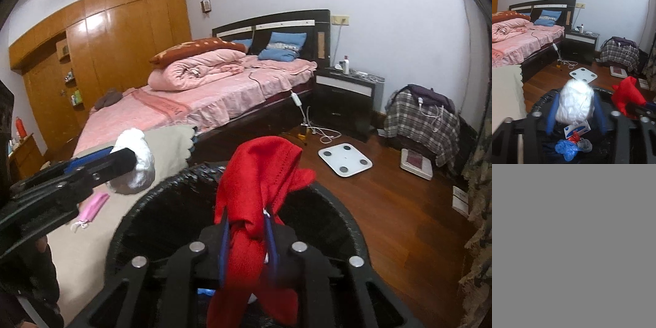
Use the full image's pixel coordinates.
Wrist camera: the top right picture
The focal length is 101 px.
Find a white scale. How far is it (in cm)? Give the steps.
Pixel: (583, 74)
Endpoints: (573, 70), (594, 79)
Size in pixels = √((594 - 573)² + (79 - 70)²) = 23 px
Real size ≈ 31.5 cm
Depth = focal length × real size / size in pixels = 101 × 31.5 / 23 = 138.3 cm
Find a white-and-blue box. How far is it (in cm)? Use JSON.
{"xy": [577, 129], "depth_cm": 32.6}
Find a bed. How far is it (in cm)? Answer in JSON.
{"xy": [494, 47], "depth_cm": 73.7}
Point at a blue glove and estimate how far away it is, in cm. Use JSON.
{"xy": [567, 149], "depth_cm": 23.5}
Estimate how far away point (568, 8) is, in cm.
155.7
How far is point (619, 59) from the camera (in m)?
1.457
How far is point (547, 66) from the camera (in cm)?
140.3
